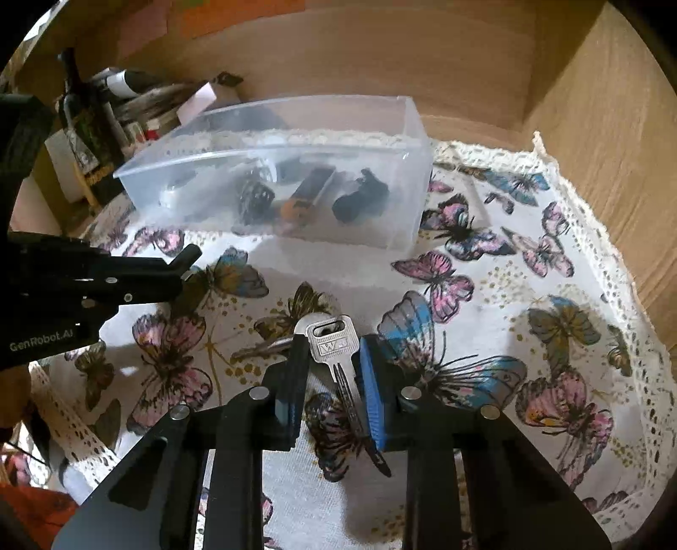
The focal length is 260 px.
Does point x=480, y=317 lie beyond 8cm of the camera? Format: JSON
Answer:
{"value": true}
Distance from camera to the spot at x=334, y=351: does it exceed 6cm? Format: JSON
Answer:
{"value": true}
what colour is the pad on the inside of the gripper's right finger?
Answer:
the pad on the right finger is blue.
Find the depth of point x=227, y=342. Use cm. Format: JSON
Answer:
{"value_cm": 13.6}
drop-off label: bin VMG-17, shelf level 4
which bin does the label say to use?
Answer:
the label says to use bin VMG-17.
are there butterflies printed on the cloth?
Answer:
yes, the cloth has butterflies printed all over it.
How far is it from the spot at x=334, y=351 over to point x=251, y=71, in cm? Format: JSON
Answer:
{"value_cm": 39.6}
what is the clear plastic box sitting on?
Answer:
the box is sitting on the patterned cloth.
